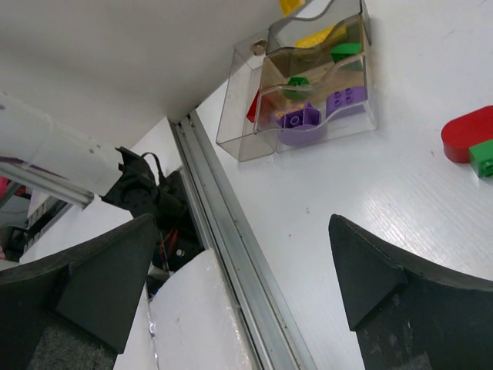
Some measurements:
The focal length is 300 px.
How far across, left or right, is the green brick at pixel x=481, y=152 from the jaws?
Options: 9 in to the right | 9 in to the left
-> 9 in to the right
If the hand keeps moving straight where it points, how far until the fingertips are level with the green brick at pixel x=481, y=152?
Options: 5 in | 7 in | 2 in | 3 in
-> 5 in
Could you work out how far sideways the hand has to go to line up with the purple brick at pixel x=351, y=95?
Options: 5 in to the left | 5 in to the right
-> 5 in to the right
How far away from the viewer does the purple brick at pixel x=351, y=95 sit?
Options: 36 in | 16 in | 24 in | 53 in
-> 16 in
